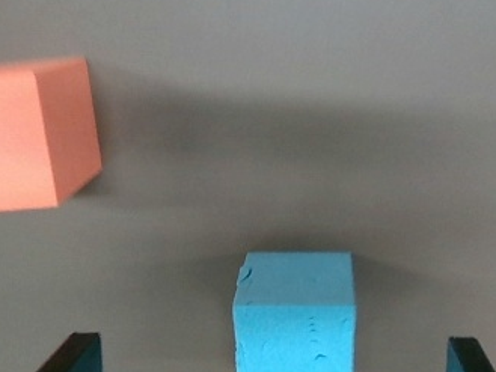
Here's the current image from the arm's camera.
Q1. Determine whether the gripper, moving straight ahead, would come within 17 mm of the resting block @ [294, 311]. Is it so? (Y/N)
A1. N

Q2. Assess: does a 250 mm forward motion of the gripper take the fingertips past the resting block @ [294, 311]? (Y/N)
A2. Y

